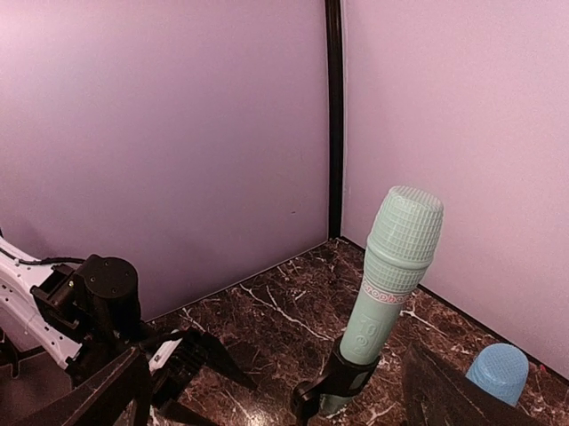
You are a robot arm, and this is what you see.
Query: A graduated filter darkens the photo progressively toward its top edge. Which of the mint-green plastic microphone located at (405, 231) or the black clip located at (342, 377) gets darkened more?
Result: The mint-green plastic microphone.
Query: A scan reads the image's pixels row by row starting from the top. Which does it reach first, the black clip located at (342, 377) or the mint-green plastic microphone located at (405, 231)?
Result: The mint-green plastic microphone.
